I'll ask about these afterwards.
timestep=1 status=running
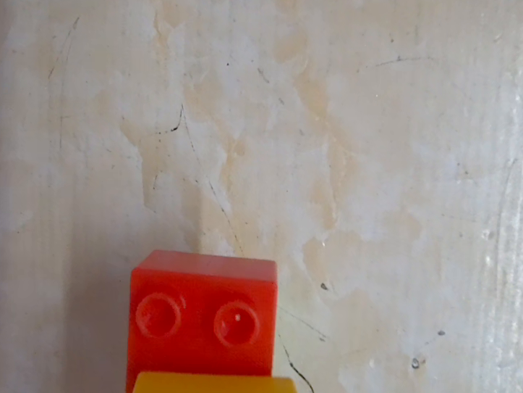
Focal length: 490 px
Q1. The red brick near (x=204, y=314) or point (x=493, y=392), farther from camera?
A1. Point (x=493, y=392)

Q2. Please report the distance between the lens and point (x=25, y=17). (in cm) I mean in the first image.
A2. 15.6 cm

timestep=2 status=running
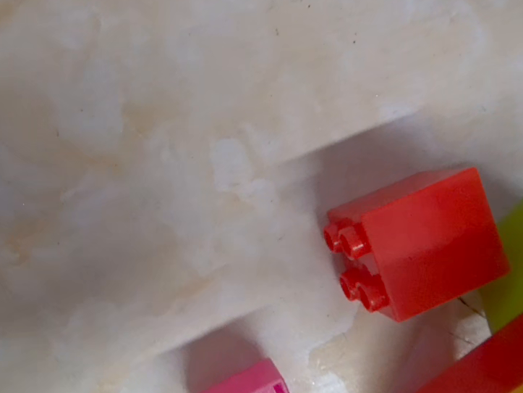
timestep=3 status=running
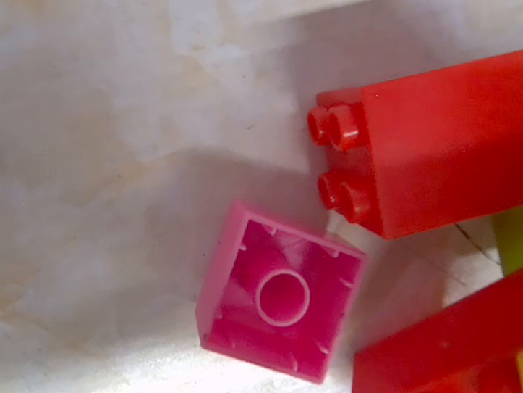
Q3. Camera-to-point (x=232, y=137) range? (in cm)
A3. 13.2 cm

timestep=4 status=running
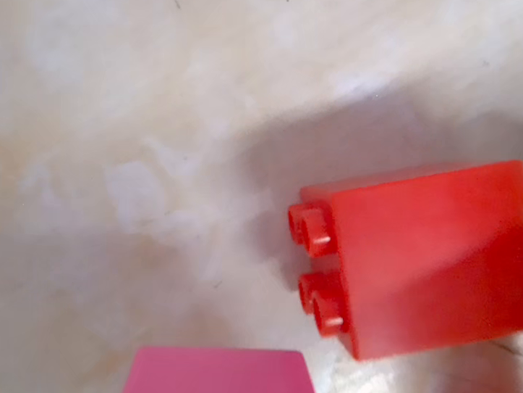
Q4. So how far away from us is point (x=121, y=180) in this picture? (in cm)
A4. 12.3 cm

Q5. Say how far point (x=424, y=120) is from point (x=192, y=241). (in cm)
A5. 6.7 cm

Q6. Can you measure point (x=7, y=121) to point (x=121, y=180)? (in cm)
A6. 3.3 cm

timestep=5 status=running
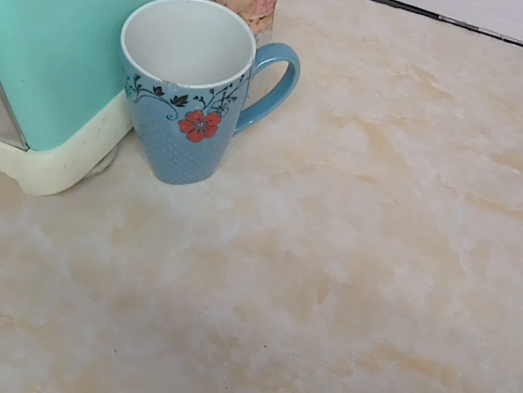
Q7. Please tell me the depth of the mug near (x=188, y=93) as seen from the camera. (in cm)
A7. 27.0 cm

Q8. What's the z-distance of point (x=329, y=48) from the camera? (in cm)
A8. 48.3 cm

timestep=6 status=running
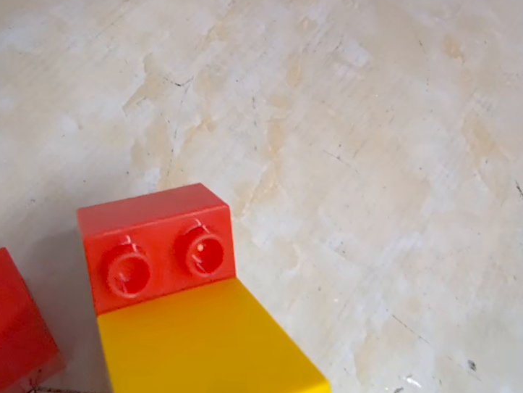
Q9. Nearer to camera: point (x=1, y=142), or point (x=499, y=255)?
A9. Point (x=1, y=142)

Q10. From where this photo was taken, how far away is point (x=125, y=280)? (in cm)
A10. 10.4 cm

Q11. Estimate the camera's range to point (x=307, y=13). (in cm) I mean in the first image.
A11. 15.6 cm

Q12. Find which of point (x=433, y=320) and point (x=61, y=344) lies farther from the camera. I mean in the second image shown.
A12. Point (x=433, y=320)

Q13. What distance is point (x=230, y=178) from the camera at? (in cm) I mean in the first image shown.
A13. 16.0 cm

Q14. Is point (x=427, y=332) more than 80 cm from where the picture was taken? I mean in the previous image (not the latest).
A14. No

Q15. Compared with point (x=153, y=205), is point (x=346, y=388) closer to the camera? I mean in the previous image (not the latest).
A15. Yes

